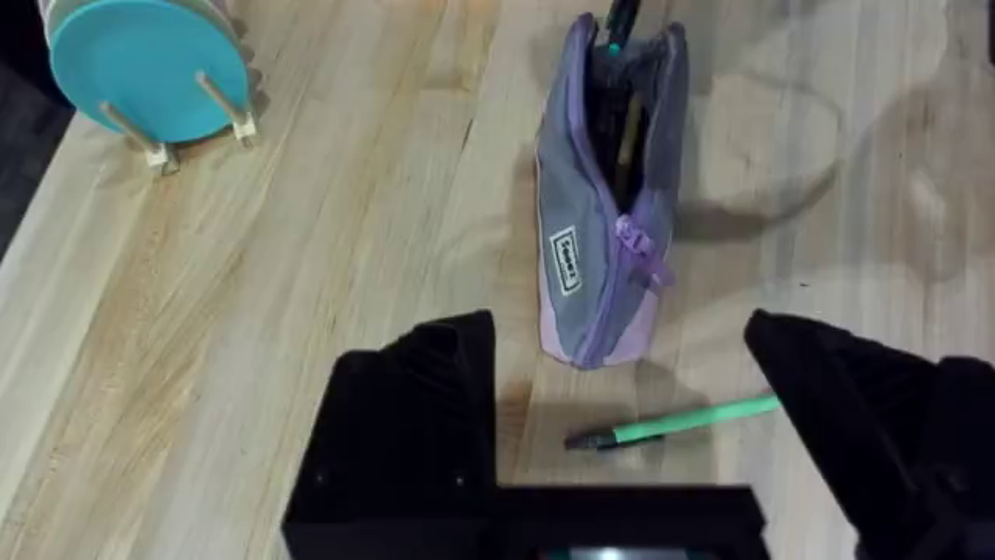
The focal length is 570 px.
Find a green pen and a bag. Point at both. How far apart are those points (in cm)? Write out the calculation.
Green pen: at (627, 434), depth ≈ 36.3 cm
Bag: at (607, 227), depth ≈ 31.1 cm
Offset in the image plane ≈ 12.9 cm
Depth offset = 36.3 − 31.1 = 5.2 cm
Total distance = √(offset in the image plane² + depth offset²) = √(12.9² + 5.2²) = 13.9 cm
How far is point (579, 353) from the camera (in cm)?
34.9
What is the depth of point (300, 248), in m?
0.419
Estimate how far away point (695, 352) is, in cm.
38.5
